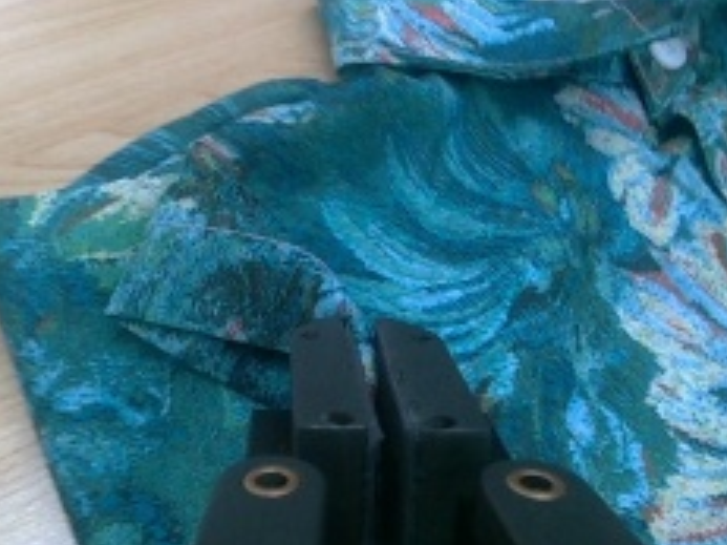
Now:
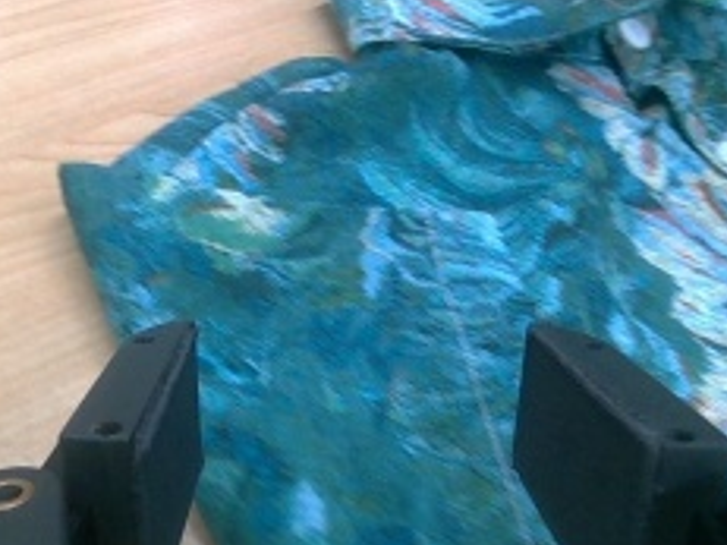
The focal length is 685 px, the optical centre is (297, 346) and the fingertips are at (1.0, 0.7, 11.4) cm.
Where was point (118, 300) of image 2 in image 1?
[15, 357]
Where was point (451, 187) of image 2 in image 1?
[422, 232]
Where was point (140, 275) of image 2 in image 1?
[27, 327]
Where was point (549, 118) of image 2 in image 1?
[545, 155]
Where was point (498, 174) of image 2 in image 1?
[478, 219]
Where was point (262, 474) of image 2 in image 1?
[158, 535]
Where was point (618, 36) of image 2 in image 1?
[644, 54]
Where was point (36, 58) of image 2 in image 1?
[1, 64]
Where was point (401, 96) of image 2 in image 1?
[375, 128]
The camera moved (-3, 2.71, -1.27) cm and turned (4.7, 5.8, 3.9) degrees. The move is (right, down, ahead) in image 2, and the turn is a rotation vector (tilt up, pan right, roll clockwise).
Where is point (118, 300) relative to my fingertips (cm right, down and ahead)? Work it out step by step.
Same point in image 1: (15, 357)
Lens distortion: small
With the camera's turn undone = (15, 357) rotated by (-4.7, -5.8, -3.9) degrees = (-68, 438)
Disparity in x = -68 − 118 = -186 px
Pixels from centre = -68 − 297 = -365 px
Depth = (focal length × move right − pixels from centre × move ahead) / disparity = (685 × (-3) − (-365) × (-1.27)) / (-186) = (-2055 − 463.55) / (-186) = -2518.55 / (-186) = 13.5 cm
Right of the camera = (x − centre x) × depth / focal length = (118 − 297) × 13.5 / 685 = -3.5 cm
Down from the camera = (y − centre y) × depth / focal length = (300 − 346) × 13.5 / 685 = -0.9 cm
From the fingertips = (right, down, depth) − fingertips = (-3.5, -0.9, 13.5) − (1.0, 0.7, 11.4) = (-4.5, -1.6, 2.1) cm
Would the fingertips close on that exact spot? no
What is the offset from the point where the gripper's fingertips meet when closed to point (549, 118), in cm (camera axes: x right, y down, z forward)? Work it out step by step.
Same point in image 1: (545, 155)
Lens distortion: small
With the camera's turn undone = (545, 155) rotated by (-4.7, -5.8, -3.9) degrees = (454, 206)
Disparity in x = 454 − 549 = -95 px
Pixels from centre = 454 − 297 = 157 px
Depth = (focal length × move right − pixels from centre × move ahead) / disparity = (685 × (-3) − 157 × (-1.27)) / (-95) = (-2055 − (-199.39)) / (-95) = -1855.61 / (-95) = 19.5 cm
Right of the camera = (x − centre x) × depth / focal length = (549 − 297) × 19.5 / 685 = 7.2 cm
Down from the camera = (y − centre y) × depth / focal length = (118 − 346) × 19.5 / 685 = -6.5 cm
From the fingertips = (right, down, depth) − fingertips = (7.2, -6.5, 19.5) − (1.0, 0.7, 11.4) = (6.2, -7.2, 8.1) cm
Would the fingertips close on that exact spot? no
